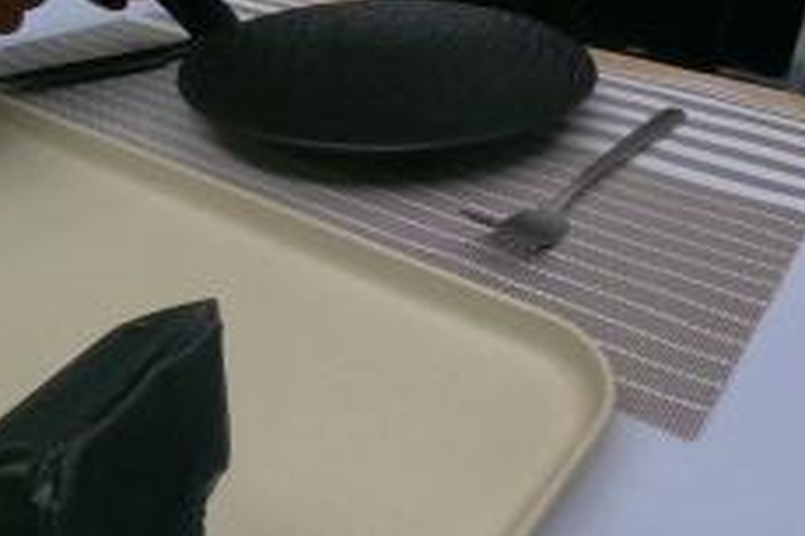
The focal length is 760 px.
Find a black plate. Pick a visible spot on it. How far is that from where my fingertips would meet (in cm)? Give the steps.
Where the fingertips would meet: at (530, 358), depth ≈ 11.2 cm
Black plate: at (365, 78), depth ≈ 40.4 cm
Forward = object depth - fingertip depth = 40.4 - 11.2 = 29.2 cm
Right of the fingertips ≈ -6.4 cm
Down from the fingertips ≈ -12.7 cm
Distance = √(forward² + right² + down²) = √(29.2² + (-6.4)² + (-12.7)²) = 32.5 cm
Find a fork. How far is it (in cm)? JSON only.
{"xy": [530, 229], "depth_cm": 30.1}
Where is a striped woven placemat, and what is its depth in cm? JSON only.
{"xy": [659, 275], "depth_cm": 28.2}
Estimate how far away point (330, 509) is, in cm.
19.3
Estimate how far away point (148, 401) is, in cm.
7.5
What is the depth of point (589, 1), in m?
1.927
